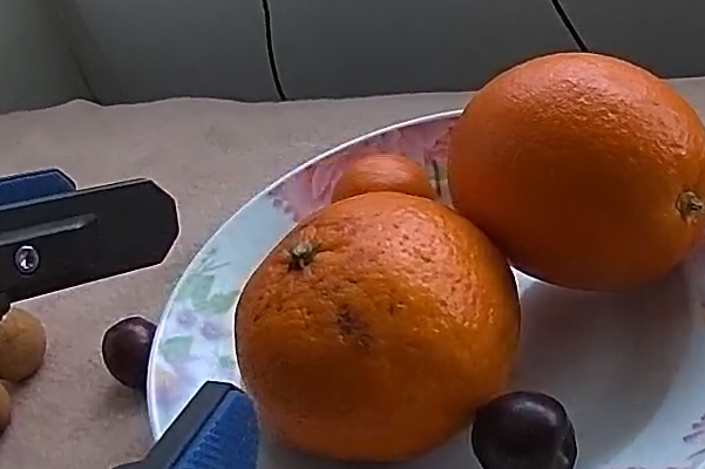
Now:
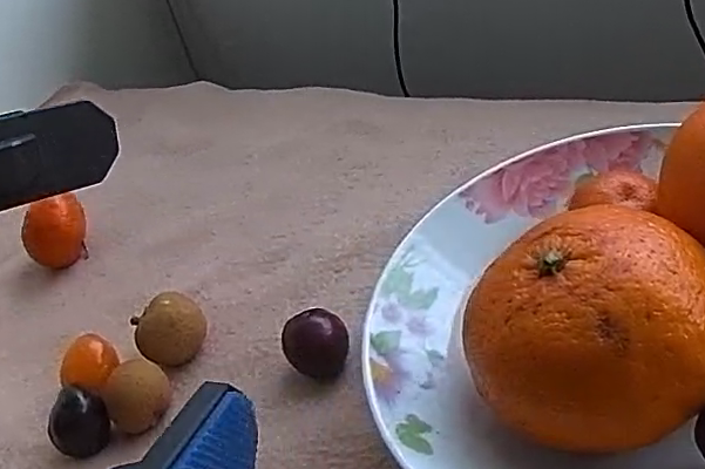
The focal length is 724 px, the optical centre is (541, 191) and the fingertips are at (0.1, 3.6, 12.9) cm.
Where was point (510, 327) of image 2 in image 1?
[257, 327]
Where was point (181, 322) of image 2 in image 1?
[17, 337]
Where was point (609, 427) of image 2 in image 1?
[364, 433]
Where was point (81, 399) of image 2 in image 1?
out of view
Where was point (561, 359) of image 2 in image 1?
[302, 359]
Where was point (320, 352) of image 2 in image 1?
[136, 361]
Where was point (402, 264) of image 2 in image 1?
[203, 268]
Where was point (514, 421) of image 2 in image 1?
[276, 429]
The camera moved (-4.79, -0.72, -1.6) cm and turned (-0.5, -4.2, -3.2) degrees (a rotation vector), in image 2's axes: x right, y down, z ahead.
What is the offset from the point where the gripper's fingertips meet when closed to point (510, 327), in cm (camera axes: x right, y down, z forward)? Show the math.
Same point in image 1: (257, 327)
Lens distortion: too large to triangulate
Depth by eye ≈ 17.8 cm
Right of the camera = (x − centre x) × depth / focal length = (510 − 541) × 17.8 / 724 = -0.8 cm
Down from the camera = (y − centre y) × depth / focal length = (327 − 191) × 17.8 / 724 = 3.3 cm
From the fingertips = (right, down, depth) − fingertips = (-0.8, 3.3, 17.8) − (0.1, 3.6, 12.9) = (-0.9, -0.3, 4.9) cm
Between the fingers? no
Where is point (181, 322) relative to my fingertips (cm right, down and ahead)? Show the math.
Same point in image 1: (17, 337)
Lens distortion: too large to triangulate
Depth by eye ≈ 24.9 cm
Right of the camera ≈ -13.8 cm
Down from the camera ≈ 5.0 cm
From the fingertips = (right, down, depth) − fingertips = (-13.8, 5.0, 24.9) − (0.1, 3.6, 12.9) = (-13.9, 1.4, 12.0) cm
Between the fingers? no
